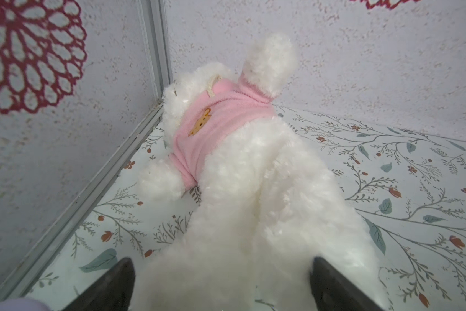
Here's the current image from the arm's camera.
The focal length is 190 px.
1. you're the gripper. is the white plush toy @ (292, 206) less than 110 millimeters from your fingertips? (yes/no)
Yes
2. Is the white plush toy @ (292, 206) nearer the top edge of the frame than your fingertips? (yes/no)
Yes
